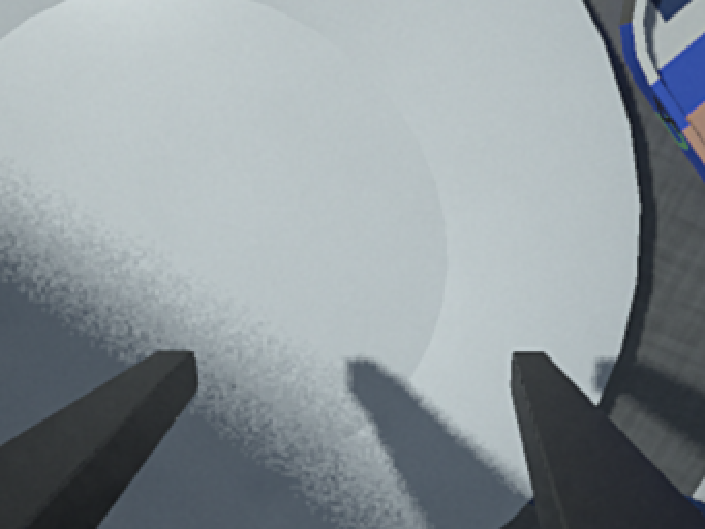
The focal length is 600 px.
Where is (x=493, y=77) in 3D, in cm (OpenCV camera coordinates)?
(3.8, -5.0, 15.6)

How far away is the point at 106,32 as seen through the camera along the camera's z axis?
0.564 feet

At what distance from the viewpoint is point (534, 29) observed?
14.9 centimetres

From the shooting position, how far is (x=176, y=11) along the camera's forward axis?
0.551 feet

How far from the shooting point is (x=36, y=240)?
0.629 ft

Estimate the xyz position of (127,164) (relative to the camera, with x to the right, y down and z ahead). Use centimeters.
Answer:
(-6.1, -2.8, 18.2)

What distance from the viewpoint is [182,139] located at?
0.583ft

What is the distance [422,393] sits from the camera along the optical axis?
0.19 m

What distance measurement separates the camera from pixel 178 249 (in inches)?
7.38

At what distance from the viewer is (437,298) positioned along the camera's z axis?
183mm
